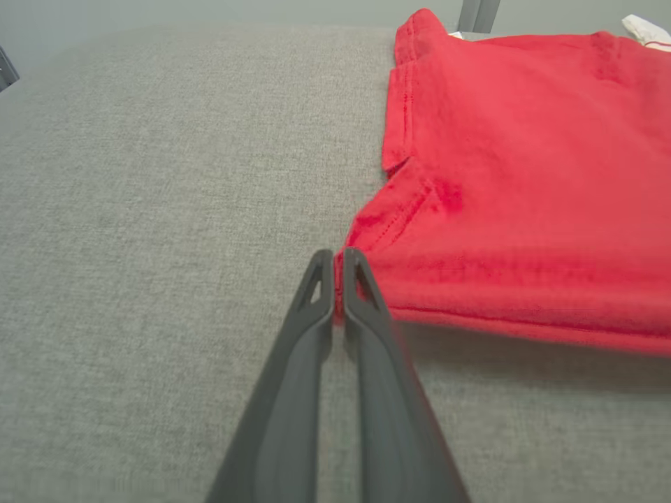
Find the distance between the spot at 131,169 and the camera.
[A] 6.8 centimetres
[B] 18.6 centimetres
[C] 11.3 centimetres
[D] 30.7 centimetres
B
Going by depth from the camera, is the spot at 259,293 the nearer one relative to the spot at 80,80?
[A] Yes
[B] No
A
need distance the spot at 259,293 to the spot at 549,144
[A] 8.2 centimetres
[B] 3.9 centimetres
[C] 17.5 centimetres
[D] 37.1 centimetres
C
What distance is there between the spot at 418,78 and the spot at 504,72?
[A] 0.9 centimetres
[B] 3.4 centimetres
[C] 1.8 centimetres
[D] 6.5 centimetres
D
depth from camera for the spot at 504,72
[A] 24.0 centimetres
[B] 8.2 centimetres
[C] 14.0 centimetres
A
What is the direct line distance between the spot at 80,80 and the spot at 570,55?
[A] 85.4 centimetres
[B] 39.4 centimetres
B
